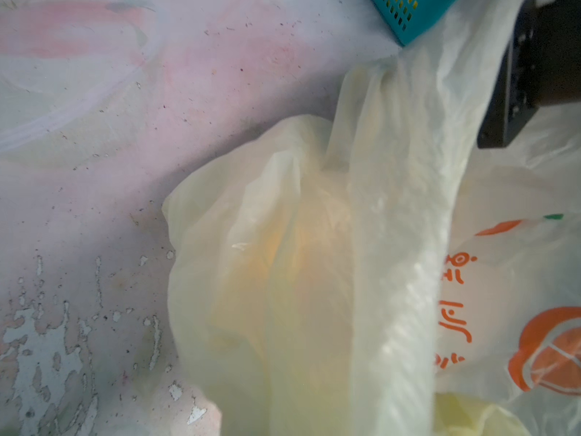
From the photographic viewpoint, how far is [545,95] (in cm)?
11.6

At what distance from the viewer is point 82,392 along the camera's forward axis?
6.96 inches

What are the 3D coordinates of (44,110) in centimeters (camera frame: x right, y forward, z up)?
(-24.2, 23.5, 9.8)

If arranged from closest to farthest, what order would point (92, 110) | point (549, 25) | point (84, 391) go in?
point (549, 25)
point (84, 391)
point (92, 110)

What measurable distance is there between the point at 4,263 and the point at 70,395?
4.62 inches

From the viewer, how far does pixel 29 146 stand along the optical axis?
0.222 meters

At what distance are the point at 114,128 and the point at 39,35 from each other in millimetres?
127

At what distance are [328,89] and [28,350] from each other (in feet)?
1.274

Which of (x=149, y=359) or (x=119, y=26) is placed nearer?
(x=149, y=359)

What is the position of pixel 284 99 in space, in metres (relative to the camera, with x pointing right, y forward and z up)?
(-0.008, 0.307, 0.134)

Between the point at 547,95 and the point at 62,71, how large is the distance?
0.384m

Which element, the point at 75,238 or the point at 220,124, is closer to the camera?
the point at 75,238

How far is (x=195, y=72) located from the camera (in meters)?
0.288

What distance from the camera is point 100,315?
19.5 cm

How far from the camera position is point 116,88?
0.853 feet

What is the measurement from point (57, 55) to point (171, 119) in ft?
0.429

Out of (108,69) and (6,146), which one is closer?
(6,146)

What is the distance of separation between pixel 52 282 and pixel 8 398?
0.272 ft

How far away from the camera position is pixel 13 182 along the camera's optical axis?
0.689 feet

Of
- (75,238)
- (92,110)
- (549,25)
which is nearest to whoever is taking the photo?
(549,25)

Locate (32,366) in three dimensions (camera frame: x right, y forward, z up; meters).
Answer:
(-0.204, 0.174, -0.109)

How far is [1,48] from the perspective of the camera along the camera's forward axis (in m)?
0.243

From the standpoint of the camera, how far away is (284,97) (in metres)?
0.308
